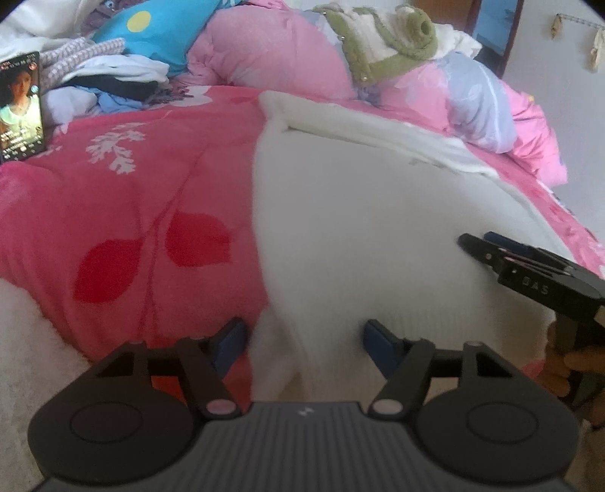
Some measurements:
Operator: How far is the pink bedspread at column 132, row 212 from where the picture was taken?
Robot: Somewhere near 17.6 centimeters.
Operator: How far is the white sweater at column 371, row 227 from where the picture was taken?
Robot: Somewhere near 20.9 centimeters.
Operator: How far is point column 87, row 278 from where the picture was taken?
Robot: Somewhere near 13.9 centimeters.
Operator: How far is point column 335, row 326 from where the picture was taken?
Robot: Somewhere near 14.7 centimeters.
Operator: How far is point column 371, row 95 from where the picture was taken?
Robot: Somewhere near 68.5 centimeters.
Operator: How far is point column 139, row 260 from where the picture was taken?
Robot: Somewhere near 15.5 centimeters.
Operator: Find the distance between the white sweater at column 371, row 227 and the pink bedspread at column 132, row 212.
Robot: Roughly 17.8 centimeters.
